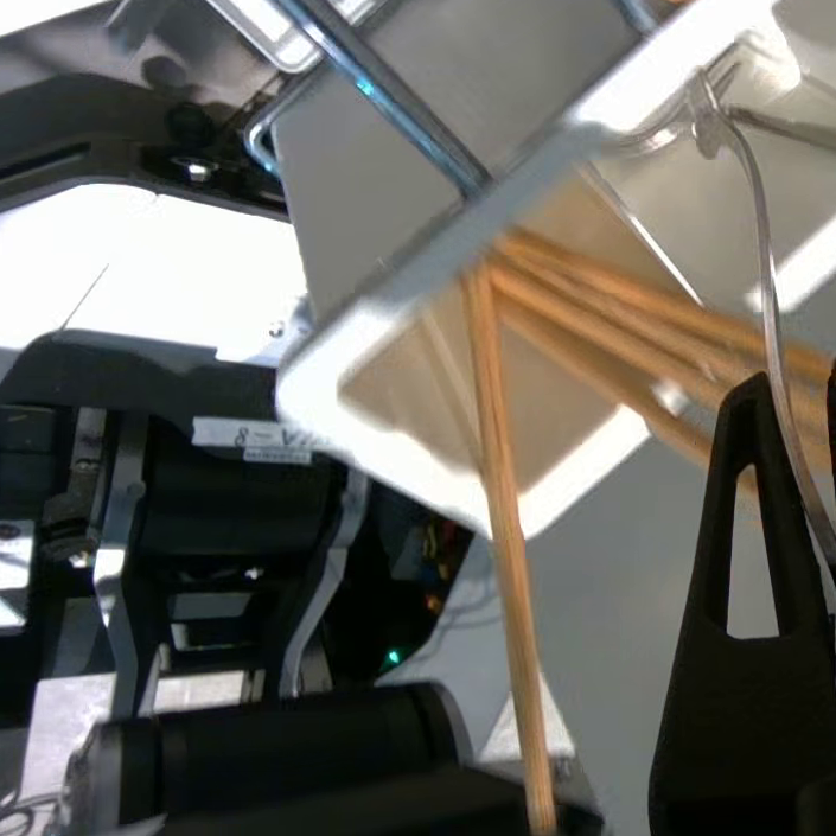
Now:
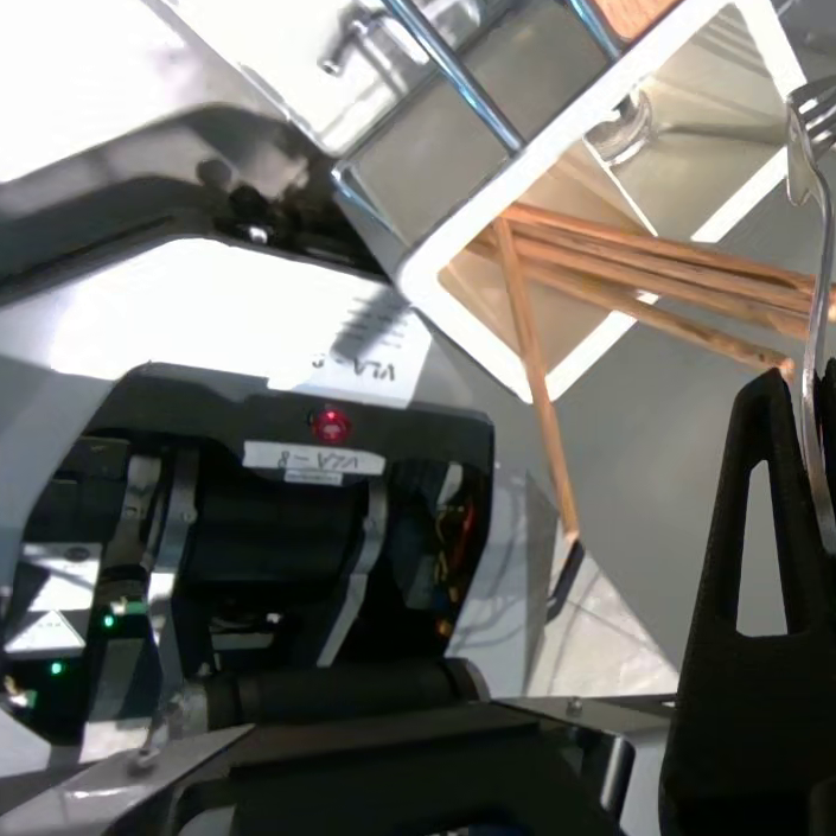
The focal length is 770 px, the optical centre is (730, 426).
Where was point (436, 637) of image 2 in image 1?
[425, 612]
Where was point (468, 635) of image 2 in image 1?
[458, 615]
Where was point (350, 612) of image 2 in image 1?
[329, 587]
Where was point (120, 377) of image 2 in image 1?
[27, 345]
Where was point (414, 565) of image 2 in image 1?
[401, 536]
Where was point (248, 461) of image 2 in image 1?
[198, 439]
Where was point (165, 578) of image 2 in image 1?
[113, 555]
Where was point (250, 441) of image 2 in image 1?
[200, 418]
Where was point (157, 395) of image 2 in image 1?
[78, 365]
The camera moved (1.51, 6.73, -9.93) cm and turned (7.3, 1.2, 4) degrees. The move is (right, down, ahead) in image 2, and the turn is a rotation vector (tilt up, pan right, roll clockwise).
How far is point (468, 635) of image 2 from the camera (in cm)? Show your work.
In image 1: (458, 615)
Lens distortion: small
Without the rotation = (458, 615) rotated by (-7.3, -1.2, -4) degrees = (446, 745)
Shift in y = 745 - 635 = 110 px
Pixels from centre = 745 - 426 = 319 px
Depth = (focal length × move down - pixels from centre × move ahead) / shift = (770 × 6.73 - 319 × (-9.93)) / 110 = (5182.1 - (-3167.67)) / 110 = 8349.77 / 110 = 75.9 cm
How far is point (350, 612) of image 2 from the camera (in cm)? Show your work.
In image 1: (329, 587)
Lens distortion: small
Without the rotation = (329, 587) rotated by (-7.3, -1.2, -4) degrees = (309, 725)
Shift in y = 725 - 612 = 113 px
Pixels from centre = 725 - 426 = 299 px
Depth = (focal length × move down - pixels from centre × move ahead) / shift = (770 × 6.73 - 299 × (-9.93)) / 113 = (5182.1 - (-2969.07)) / 113 = 8151.17 / 113 = 72.1 cm
